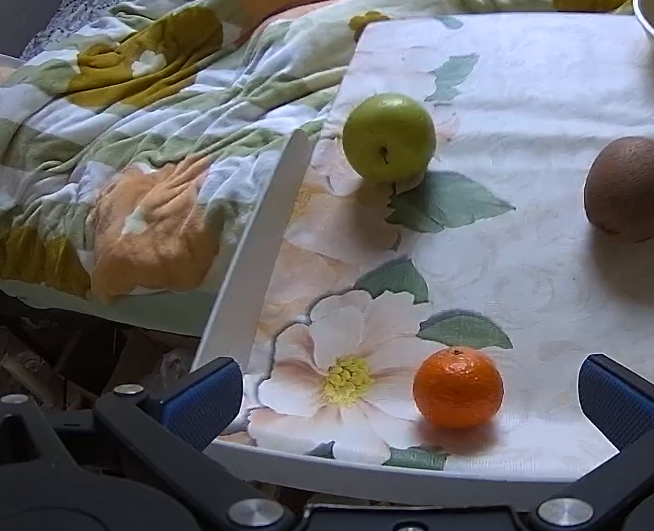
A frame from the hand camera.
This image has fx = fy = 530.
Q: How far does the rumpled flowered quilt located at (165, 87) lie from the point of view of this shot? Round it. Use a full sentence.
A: The rumpled flowered quilt located at (165, 87) is at a depth of 87 cm.
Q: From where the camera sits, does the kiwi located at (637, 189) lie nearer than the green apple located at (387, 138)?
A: Yes
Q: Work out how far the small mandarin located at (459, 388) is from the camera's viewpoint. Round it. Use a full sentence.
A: The camera is separated from the small mandarin located at (459, 388) by 19 cm.
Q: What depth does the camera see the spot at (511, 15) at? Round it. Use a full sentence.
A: As far as I can tell, the spot at (511, 15) is 40 cm from the camera.
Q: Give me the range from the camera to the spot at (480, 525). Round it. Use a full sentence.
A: As far as I can tell, the spot at (480, 525) is 6 cm from the camera.
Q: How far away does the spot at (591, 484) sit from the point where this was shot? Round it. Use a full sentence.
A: Looking through the camera, the spot at (591, 484) is about 6 cm away.
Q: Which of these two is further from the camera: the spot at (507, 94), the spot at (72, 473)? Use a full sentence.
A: Comparing the spot at (507, 94) with the spot at (72, 473), the object at greater depth is the spot at (507, 94).
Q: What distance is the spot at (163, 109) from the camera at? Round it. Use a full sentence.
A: Along the camera's viewing axis, the spot at (163, 109) is 82 cm out.
